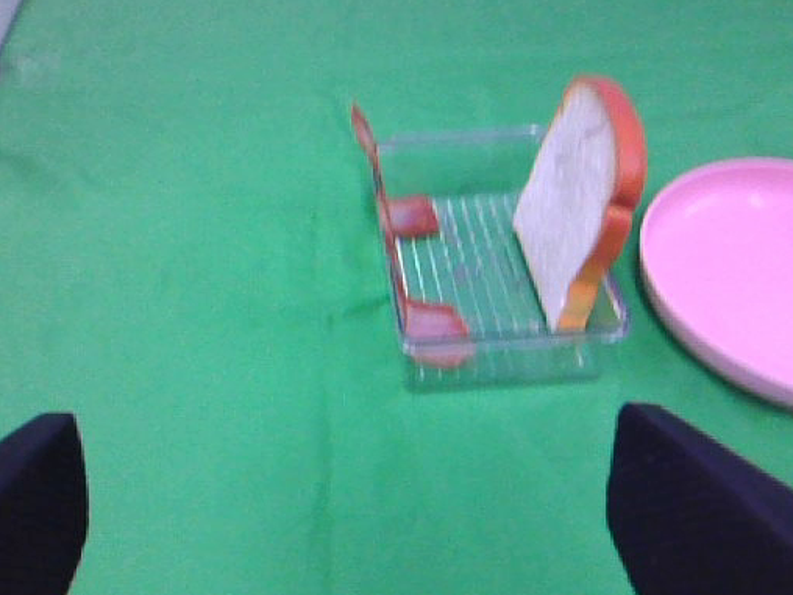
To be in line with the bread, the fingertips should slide 14 centimetres to the right.
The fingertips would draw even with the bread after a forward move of 34 centimetres.
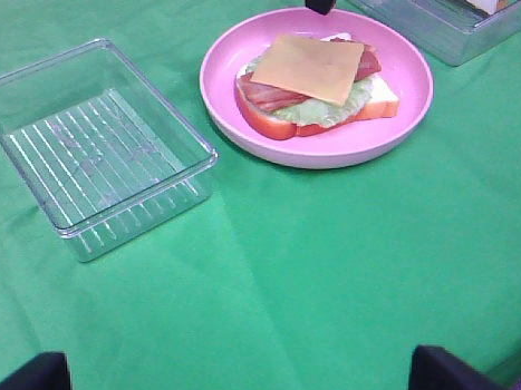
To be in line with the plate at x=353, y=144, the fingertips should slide 11 centimetres to the right.
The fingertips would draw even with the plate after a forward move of 38 centimetres.
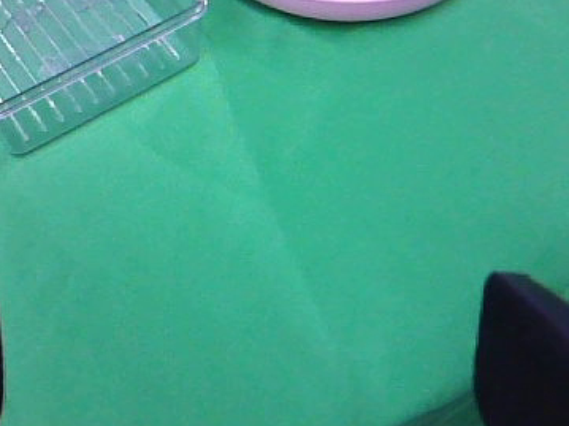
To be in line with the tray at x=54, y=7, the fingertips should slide 11 centimetres to the left.
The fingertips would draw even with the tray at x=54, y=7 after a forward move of 38 centimetres.
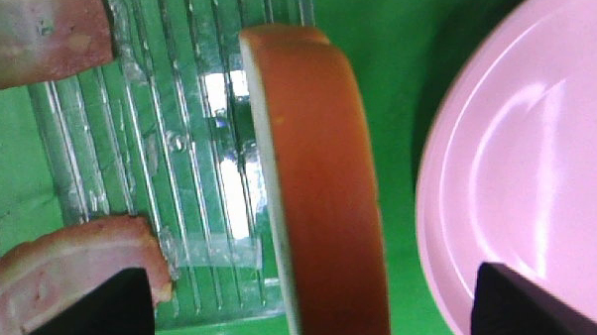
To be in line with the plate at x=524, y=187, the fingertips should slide 10 centimetres to the right.
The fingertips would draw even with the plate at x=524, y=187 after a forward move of 11 centimetres.
